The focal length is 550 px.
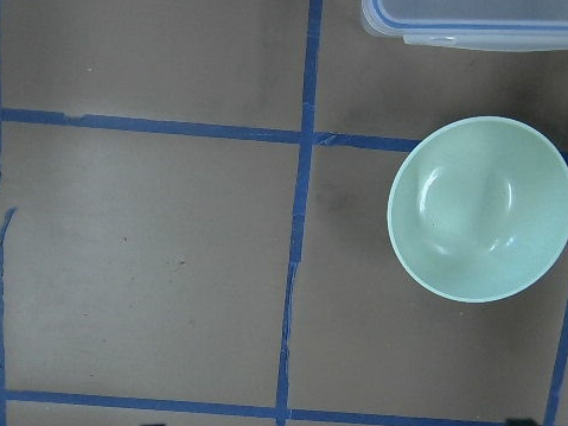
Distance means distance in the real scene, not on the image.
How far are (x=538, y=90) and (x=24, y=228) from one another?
1.422 feet

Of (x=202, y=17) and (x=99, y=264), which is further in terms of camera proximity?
(x=99, y=264)

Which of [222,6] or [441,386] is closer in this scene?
[222,6]

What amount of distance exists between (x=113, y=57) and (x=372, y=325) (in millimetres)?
305

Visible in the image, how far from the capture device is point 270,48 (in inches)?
17.18

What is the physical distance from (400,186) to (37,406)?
36.8 centimetres

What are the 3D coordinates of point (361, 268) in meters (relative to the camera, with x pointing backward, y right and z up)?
(-0.465, 0.065, -0.047)

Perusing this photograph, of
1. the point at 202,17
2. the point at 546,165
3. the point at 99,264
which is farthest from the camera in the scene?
the point at 99,264

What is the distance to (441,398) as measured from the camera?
48.4 cm

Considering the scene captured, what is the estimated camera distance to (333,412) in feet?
1.592

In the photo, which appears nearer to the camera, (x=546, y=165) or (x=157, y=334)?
(x=546, y=165)

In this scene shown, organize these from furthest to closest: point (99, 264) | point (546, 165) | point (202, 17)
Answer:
1. point (99, 264)
2. point (202, 17)
3. point (546, 165)

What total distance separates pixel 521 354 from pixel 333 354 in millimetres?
165

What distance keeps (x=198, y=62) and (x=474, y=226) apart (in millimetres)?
260

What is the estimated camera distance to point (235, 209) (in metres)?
0.457

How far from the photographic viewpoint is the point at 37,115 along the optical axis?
44.5 centimetres

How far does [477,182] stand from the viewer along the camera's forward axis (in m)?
0.449

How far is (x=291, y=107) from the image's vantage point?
1.455 ft

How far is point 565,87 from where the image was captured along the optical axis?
44.1cm

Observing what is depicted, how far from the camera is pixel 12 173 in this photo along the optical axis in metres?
0.452

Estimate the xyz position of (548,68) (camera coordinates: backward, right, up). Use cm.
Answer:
(-43.8, 20.9, 11.5)

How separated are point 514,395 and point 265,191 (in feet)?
0.940

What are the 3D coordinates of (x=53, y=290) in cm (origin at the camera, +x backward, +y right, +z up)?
(-46.8, -19.5, -6.6)
